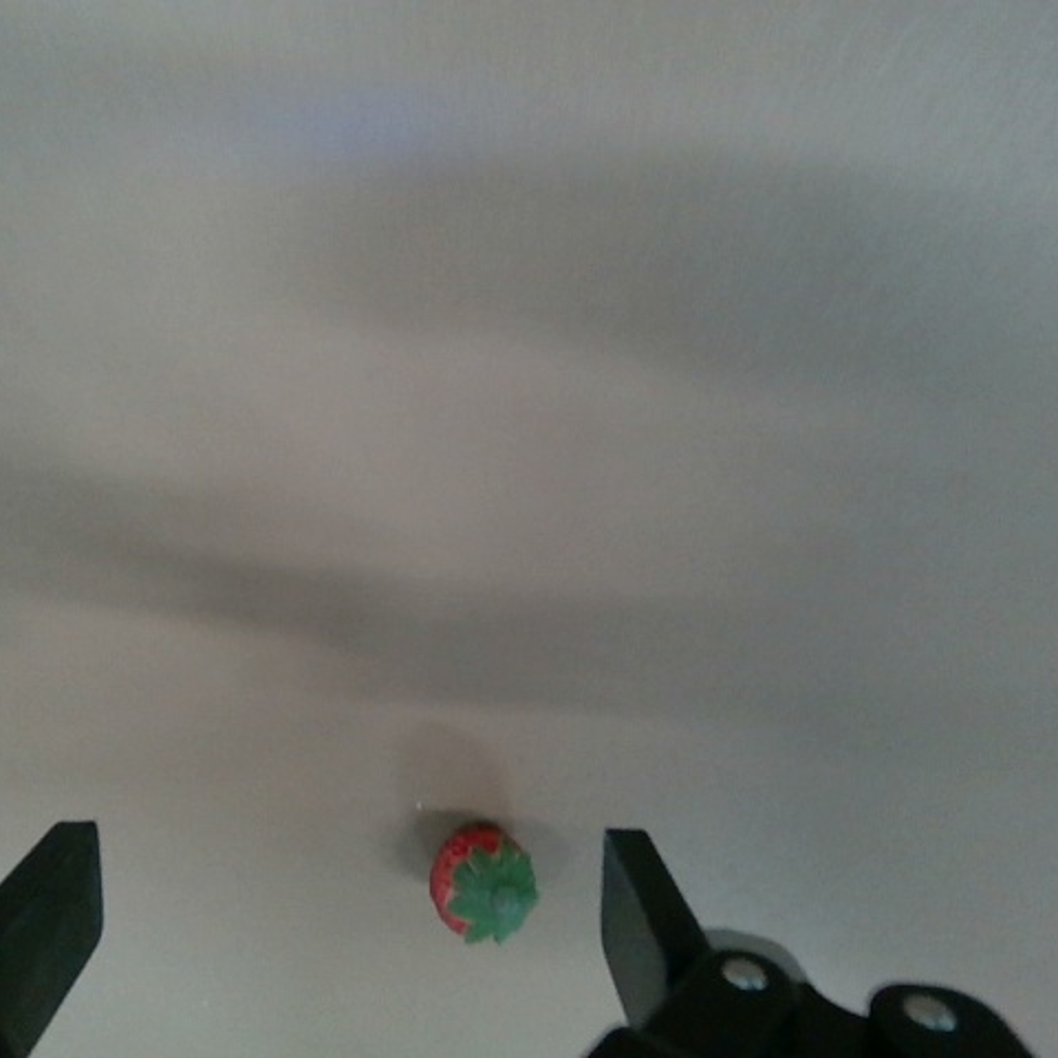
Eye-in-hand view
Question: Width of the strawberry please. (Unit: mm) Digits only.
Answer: 31

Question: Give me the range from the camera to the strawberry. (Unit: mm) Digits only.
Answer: 249

